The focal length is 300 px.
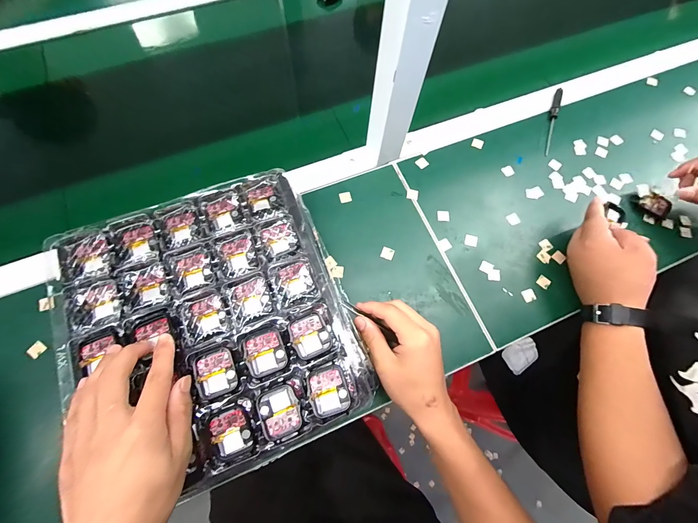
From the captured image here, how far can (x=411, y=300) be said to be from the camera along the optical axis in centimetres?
38.9

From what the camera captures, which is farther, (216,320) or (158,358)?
(216,320)

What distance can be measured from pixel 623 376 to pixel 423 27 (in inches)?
16.07

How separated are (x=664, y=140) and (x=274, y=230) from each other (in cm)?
64.5

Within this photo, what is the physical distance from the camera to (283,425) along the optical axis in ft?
0.906

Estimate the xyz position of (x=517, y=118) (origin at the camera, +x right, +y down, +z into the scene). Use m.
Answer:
(0.274, -0.234, 0.488)

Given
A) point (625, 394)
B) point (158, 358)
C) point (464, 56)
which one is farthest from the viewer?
point (464, 56)

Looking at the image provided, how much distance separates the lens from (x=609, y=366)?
33.1cm

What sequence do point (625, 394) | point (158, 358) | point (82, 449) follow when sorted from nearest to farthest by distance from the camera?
point (82, 449) < point (158, 358) < point (625, 394)

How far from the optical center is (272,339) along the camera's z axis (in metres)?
0.300

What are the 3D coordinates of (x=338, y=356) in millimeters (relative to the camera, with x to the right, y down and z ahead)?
(-11, 96, 302)

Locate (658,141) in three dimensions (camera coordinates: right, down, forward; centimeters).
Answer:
(50.7, -19.7, 49.0)

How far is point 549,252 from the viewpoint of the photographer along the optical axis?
0.419 m

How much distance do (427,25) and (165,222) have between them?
336mm

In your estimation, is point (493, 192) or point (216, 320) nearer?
point (216, 320)

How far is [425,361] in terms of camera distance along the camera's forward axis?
0.983ft

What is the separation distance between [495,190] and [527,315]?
187 millimetres

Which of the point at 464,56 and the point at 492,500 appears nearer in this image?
the point at 492,500

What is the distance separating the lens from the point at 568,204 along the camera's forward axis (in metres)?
0.446

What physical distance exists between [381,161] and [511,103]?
10.40 inches

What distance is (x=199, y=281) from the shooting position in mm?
329

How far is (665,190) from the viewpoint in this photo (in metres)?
0.454

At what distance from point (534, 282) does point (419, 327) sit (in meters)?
0.208
